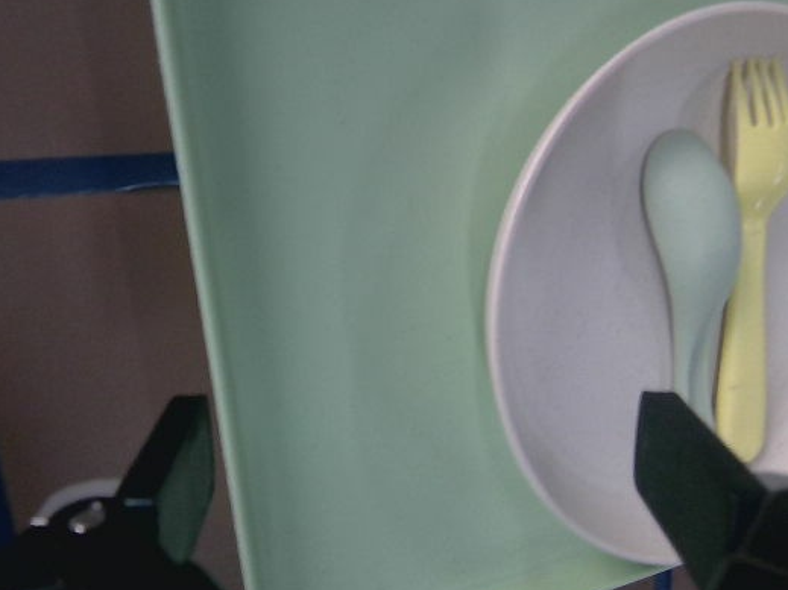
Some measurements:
1. The grey-green spoon, left of the hand or right of it?
right
2. how much up/down does the arm need to go, in the end effector's frame, to face the grey-green spoon straight on
Measure in metres. Positive means down.
-0.040
3. How far is the grey-green spoon from where the picture was taken? Measure in metres.
0.237
